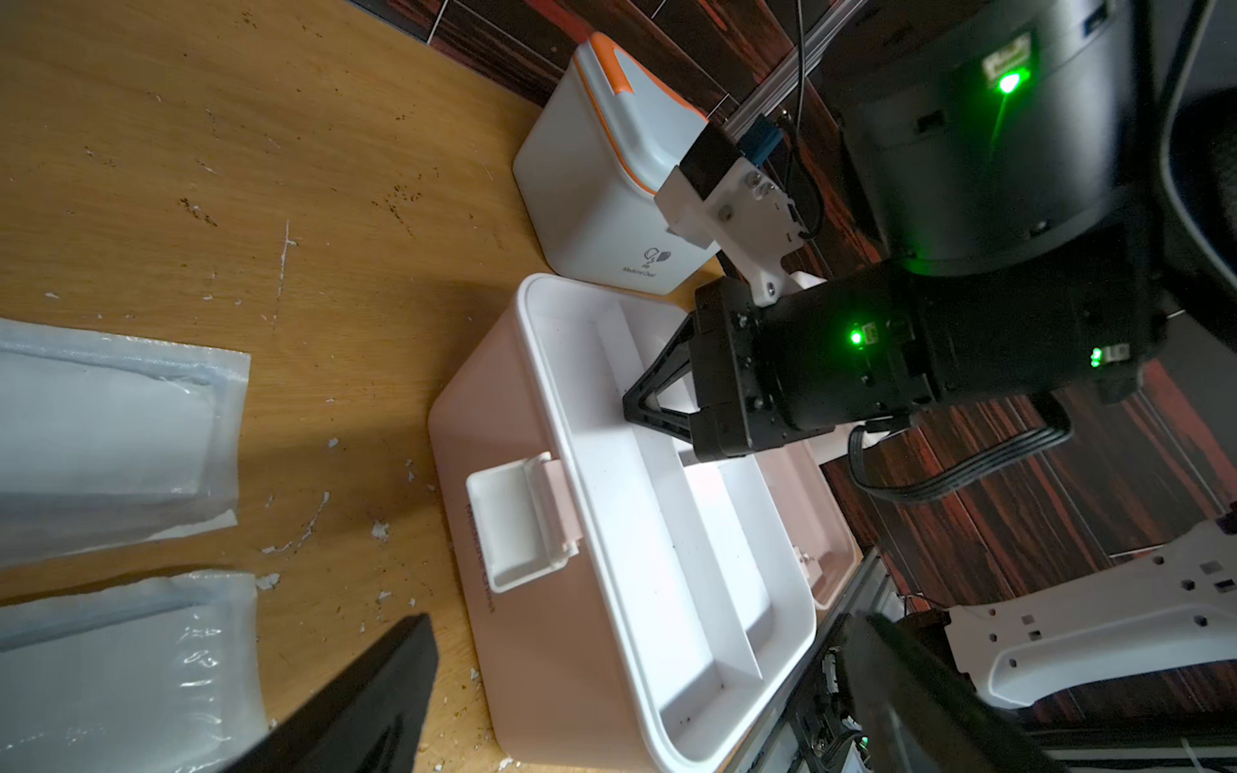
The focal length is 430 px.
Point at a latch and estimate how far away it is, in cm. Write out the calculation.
Pixel: (517, 529)
Edge pixels: (476, 535), (575, 508)
Span in the image = sqrt((575 - 476)^2 + (535 - 508)^2) = 103 px
Actual span ≈ 3.8 cm
Depth = focal length * actual span / span in the image = 430 * 3.8 / 103 = 15.9 cm
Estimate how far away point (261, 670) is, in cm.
18.5
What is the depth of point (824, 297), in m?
0.164
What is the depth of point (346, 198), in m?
0.314
